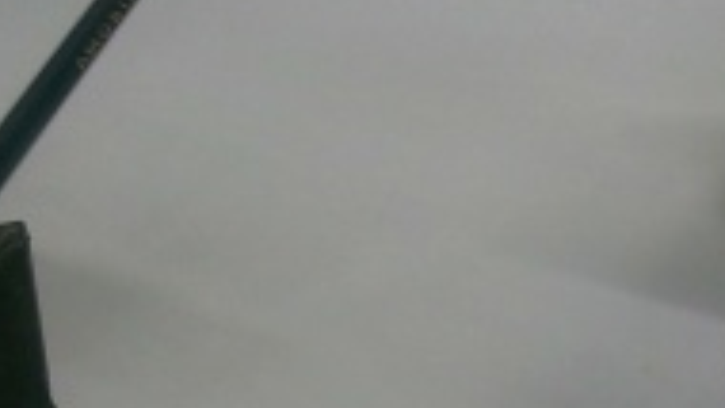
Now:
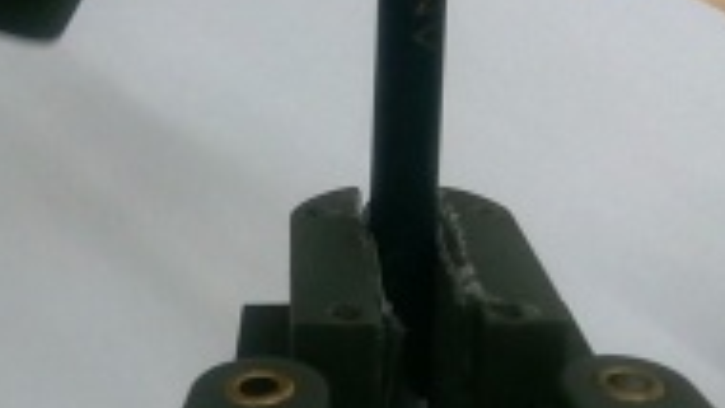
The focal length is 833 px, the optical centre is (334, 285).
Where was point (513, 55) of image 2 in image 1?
[408, 70]
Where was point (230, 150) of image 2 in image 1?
[160, 251]
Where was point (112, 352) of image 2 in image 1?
out of view
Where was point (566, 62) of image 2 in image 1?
[460, 57]
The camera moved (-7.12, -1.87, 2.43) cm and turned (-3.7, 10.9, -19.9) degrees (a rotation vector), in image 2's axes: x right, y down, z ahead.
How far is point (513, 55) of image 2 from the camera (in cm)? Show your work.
Match in image 1: (408, 70)
Lens distortion: small
With the camera's turn undone = (408, 70) rotated by (3.7, -10.9, 19.9) degrees = (331, 26)
Disparity in x = 331 − 513 = -182 px
Pixels from centre = 331 − 334 = -3 px
Depth = (focal length × move right − pixels from centre × move ahead) / disparity = (833 × (-7.12) − (-3) × 2.43) / (-182) = (-5930.96 − (-7.29)) / (-182) = -5923.67 / (-182) = 32.5 cm
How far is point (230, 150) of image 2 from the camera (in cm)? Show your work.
Match in image 1: (160, 251)
Lens distortion: small
With the camera's turn undone = (160, 251) rotated by (3.7, -10.9, 19.9) degrees = (21, 105)
Disparity in x = 21 − 230 = -209 px
Pixels from centre = 21 − 334 = -313 px
Depth = (focal length × move right − pixels from centre × move ahead) / disparity = (833 × (-7.12) − (-313) × 2.43) / (-209) = (-5930.96 − (-760.59)) / (-209) = -5170.37 / (-209) = 24.7 cm
